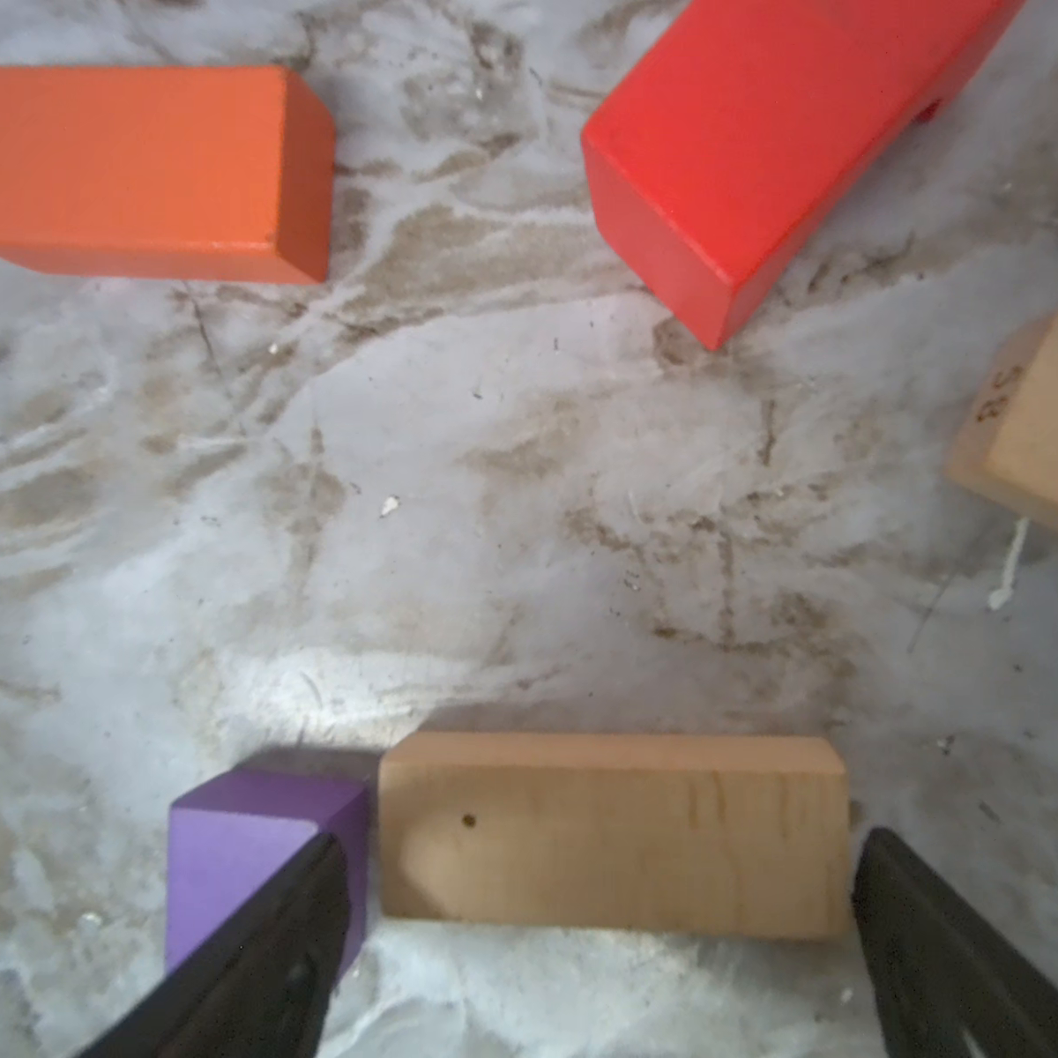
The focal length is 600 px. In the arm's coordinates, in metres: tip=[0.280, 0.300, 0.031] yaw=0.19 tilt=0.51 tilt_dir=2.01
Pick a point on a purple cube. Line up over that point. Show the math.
Purple cube: at (242, 821)
Going straight down, the gripper lands at: (597, 863)
Error right in the image ≈ -0.059 m
Error up in the image ≈ 0.004 m
Image right, in the arm's axes = (cos(yaw), sin(yaw)) = (cos(0.19), sin(0.19)) = (0.982, 0.189)
Image up, in the arm's axes = (-sin(yaw), cos(yaw)) = (-0.189, 0.982)
Move = error right * image right + error up * image up = -0.059 * (0.982, 0.189) + 0.004 * (-0.189, 0.982) = (-0.059, -0.007) m
Target = tip + move = (0.280, 0.300) + (-0.059, -0.007) = (0.221, 0.293) m
Distance to move = sqrt((-0.059)^2 + (-0.007)^2) = 0.059 m
Lined up already (within 0.02 m)? 0.059 >= 0.02, so no
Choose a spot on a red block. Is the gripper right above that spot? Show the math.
Red block: at (771, 93)
Going straight down, the gripper lands at: (597, 863)
Error right in the image ≈ 0.026 m
Error up in the image ≈ 0.101 m
Image right, in the arm's axes = (cos(yaw), sin(yaw)) = (cos(0.19), sin(0.19)) = (0.982, 0.189)
Image up, in the arm's axes = (-sin(yaw), cos(yaw)) = (-0.189, 0.982)
Move = error right * image right + error up * image up = 0.026 * (0.982, 0.189) + 0.101 * (-0.189, 0.982) = (0.006, 0.104) m
Target = tip + move = (0.280, 0.300) + (0.006, 0.104) = (0.286, 0.404) m
Distance to move = sqrt(0.006^2 + 0.104^2) = 0.104 m
Lined up (within 0.02 m)? 0.104 >= 0.02, so no
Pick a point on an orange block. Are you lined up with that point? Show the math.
Orange block: at (131, 170)
Going straight down, the gripper lands at: (597, 863)
Error right in the image ≈ -0.078 m
Error up in the image ≈ 0.107 m
Image right, in the arm's axes = (cos(yaw), sin(yaw)) = (cos(0.19), sin(0.19)) = (0.982, 0.189)
Image up, in the arm's axes = (-sin(yaw), cos(yaw)) = (-0.189, 0.982)
Move = error right * image right + error up * image up = -0.078 * (0.982, 0.189) + 0.107 * (-0.189, 0.982) = (-0.097, 0.090) m
Target = tip + move = (0.280, 0.300) + (-0.097, 0.090) = (0.183, 0.390) m
Distance to move = sqrt((-0.097)^2 + 0.090^2) = 0.132 m
Lined up (within 0.02 m)? 0.132 >= 0.02, so no
